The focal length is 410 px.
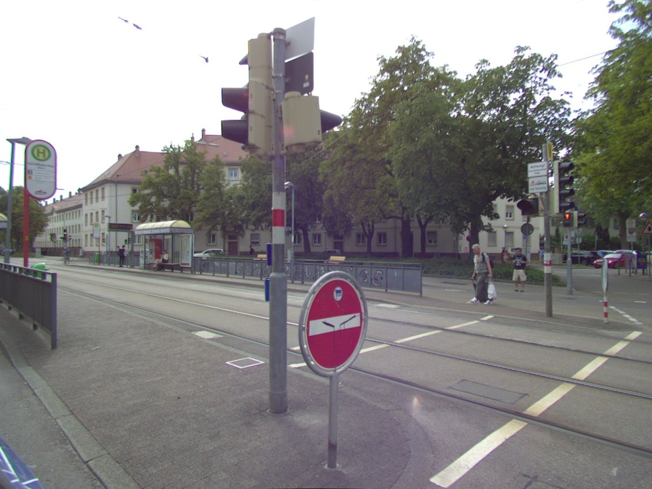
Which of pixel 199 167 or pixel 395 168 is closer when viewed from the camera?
pixel 395 168

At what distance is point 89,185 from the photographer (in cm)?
5689

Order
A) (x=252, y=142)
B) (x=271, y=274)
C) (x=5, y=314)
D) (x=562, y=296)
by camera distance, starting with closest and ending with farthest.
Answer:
(x=252, y=142)
(x=5, y=314)
(x=562, y=296)
(x=271, y=274)

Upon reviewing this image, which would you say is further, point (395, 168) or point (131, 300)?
point (395, 168)

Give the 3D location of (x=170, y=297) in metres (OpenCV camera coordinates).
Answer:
(-4.47, 1.49, 11.60)

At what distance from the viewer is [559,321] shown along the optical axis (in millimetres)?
7982

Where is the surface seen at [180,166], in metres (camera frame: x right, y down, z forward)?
(-20.29, -10.61, 56.47)

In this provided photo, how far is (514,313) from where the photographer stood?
8815 mm

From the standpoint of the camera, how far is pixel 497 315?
8.71 metres

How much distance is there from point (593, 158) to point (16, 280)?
3158 cm

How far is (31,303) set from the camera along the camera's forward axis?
21.8ft

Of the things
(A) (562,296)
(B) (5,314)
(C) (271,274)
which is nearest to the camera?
(B) (5,314)

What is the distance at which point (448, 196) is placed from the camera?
19213 millimetres

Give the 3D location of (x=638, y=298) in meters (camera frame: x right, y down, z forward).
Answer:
(10.10, 1.71, 13.29)

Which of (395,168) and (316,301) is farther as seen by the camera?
(395,168)

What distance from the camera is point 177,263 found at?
2419cm

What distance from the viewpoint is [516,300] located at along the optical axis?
39.7 feet

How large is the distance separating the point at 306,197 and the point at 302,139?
3362cm

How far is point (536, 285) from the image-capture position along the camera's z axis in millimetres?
17615

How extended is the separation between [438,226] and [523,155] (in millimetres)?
28408

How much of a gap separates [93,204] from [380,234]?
134 ft

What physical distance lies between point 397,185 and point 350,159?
358 cm

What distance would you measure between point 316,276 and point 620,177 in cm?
2108
